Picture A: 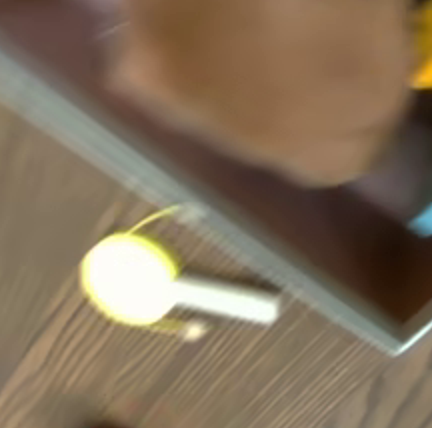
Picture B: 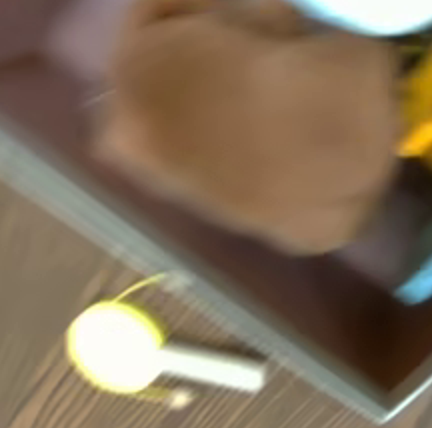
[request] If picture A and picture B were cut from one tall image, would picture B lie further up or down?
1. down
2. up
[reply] 2
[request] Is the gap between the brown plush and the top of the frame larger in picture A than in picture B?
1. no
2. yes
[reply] 1
